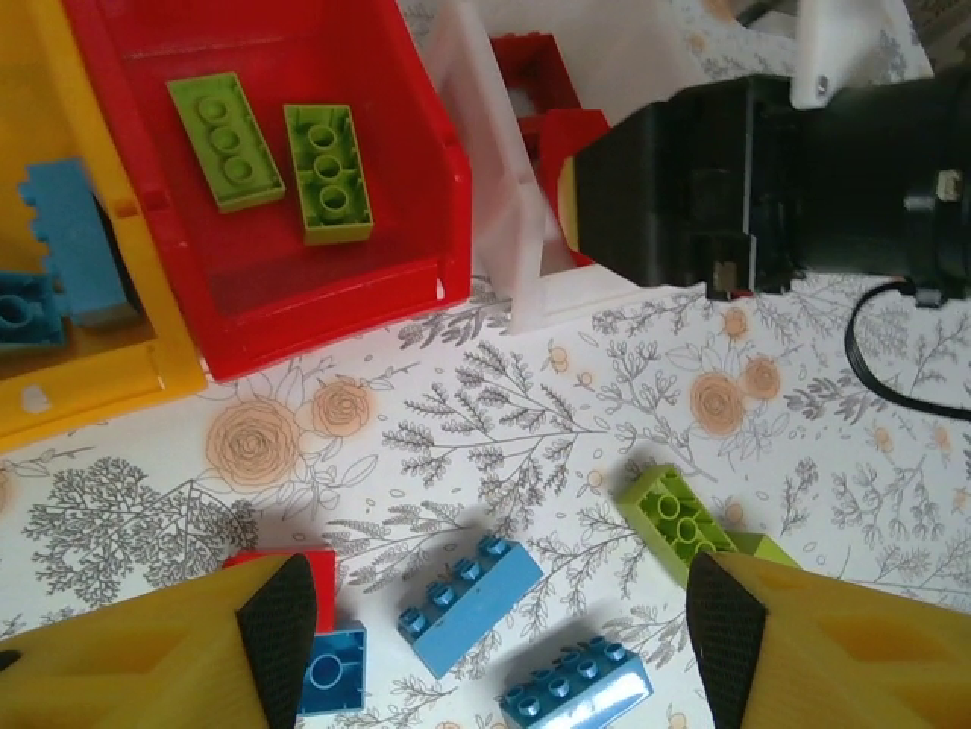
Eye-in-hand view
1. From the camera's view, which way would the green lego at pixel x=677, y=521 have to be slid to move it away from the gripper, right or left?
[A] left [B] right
B
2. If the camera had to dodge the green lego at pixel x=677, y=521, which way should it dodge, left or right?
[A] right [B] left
B
